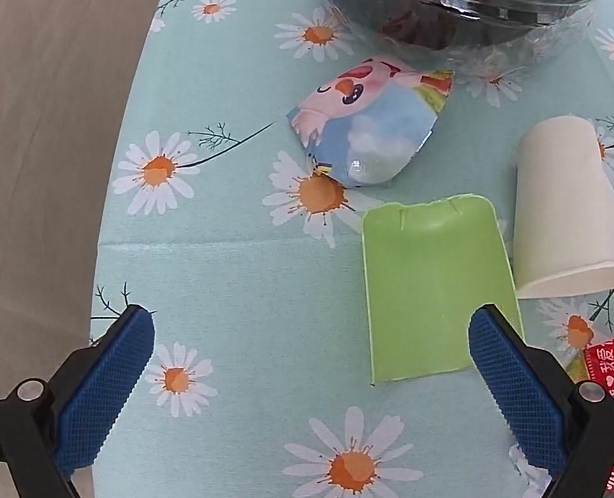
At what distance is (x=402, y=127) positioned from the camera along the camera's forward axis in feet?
0.64

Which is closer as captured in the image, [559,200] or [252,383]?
[559,200]

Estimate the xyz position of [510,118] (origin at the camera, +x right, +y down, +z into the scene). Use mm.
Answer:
(141, -86, 235)

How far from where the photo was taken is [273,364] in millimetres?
197

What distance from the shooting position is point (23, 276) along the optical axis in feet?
1.23

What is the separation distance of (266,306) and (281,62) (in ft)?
0.56

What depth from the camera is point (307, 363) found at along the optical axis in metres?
0.20

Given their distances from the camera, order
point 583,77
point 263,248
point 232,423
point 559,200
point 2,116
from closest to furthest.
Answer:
point 559,200 → point 232,423 → point 263,248 → point 583,77 → point 2,116

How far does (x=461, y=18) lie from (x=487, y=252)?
0.13 m

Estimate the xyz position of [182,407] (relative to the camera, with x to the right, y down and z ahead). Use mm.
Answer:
(-66, 87, 192)

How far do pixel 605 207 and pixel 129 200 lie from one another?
0.27m

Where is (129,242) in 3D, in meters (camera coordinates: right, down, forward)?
(-0.107, -0.002, 0.222)

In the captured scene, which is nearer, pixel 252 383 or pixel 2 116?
pixel 252 383

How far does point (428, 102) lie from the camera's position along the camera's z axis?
0.626ft

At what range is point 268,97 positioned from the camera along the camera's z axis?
249 mm

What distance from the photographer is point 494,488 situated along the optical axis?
0.17 m

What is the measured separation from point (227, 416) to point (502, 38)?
0.879ft

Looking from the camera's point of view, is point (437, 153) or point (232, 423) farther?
point (437, 153)

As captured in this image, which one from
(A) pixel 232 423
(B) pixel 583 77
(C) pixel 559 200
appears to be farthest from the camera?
(B) pixel 583 77

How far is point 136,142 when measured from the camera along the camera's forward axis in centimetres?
24.5

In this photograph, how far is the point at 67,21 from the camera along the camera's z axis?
1.377ft

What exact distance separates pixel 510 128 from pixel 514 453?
0.672 ft

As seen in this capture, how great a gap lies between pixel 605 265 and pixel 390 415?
0.12 metres
